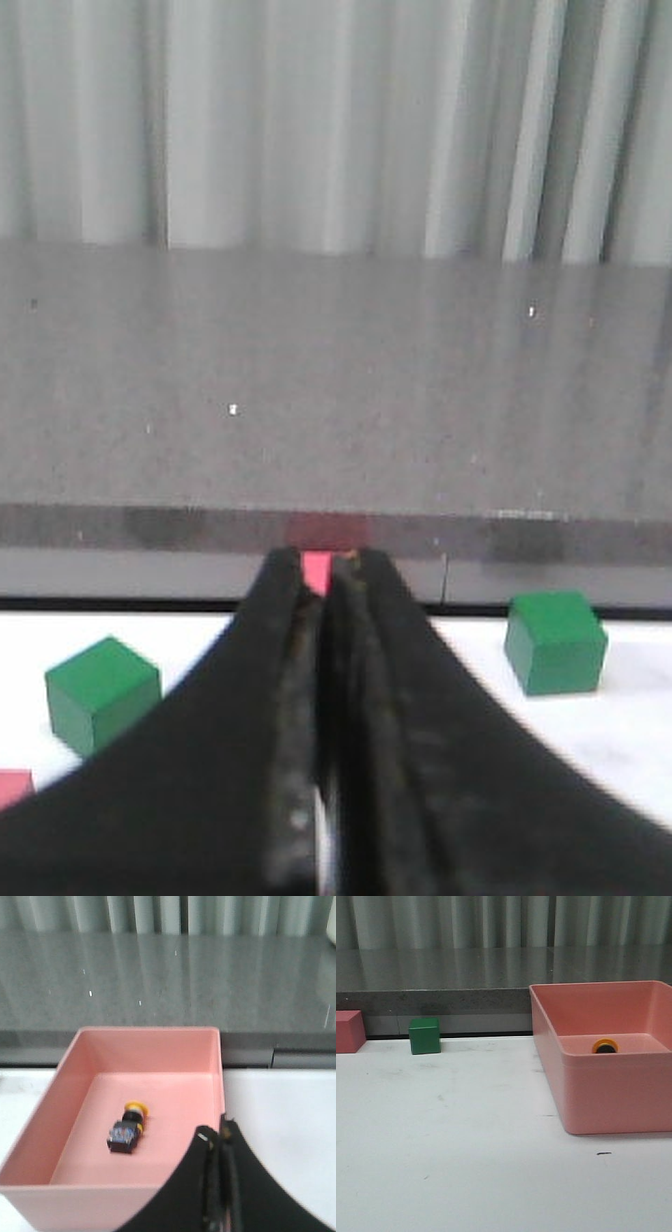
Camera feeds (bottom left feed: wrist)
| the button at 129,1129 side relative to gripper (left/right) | left |
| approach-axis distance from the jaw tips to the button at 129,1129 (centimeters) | 33 |
